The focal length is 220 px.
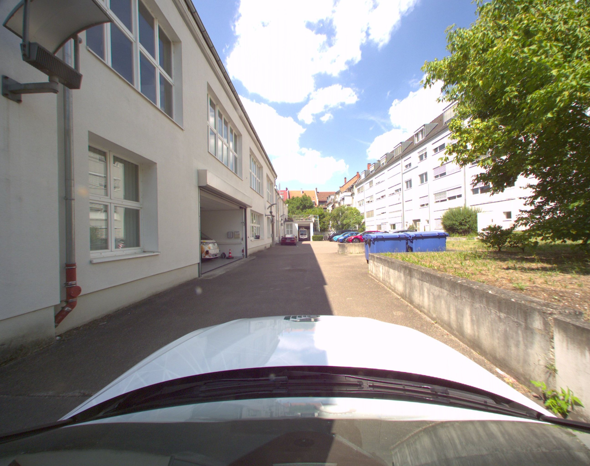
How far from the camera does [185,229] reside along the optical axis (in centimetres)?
701

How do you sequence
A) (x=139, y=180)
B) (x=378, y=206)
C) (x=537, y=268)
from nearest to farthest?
(x=537, y=268)
(x=139, y=180)
(x=378, y=206)

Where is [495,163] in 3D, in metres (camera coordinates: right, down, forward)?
(4.42, -1.53, 4.97)

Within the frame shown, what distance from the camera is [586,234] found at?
3962mm

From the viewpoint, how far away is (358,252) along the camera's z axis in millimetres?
14324

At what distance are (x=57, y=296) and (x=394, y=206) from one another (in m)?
39.1

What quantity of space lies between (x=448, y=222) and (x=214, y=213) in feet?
59.1

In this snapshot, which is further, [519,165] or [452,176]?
[452,176]

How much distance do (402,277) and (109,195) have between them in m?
6.51

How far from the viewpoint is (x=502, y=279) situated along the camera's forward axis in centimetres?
281

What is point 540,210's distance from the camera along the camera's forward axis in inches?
227

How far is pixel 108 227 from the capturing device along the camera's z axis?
4709 mm

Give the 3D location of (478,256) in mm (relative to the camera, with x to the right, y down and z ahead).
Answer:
(4307, 591, 5303)

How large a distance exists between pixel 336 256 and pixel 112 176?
1056 cm

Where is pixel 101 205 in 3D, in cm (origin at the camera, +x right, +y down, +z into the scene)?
(-416, -54, 464)

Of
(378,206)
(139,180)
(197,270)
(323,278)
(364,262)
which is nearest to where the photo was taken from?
(139,180)

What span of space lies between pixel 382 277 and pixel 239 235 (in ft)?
33.2

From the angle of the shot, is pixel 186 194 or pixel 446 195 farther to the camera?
pixel 446 195

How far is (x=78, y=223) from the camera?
3.66 m

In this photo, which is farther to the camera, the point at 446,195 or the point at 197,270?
the point at 446,195

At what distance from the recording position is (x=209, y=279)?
7207 mm

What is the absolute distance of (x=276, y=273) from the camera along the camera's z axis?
8223 millimetres

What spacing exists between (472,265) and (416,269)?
101 cm
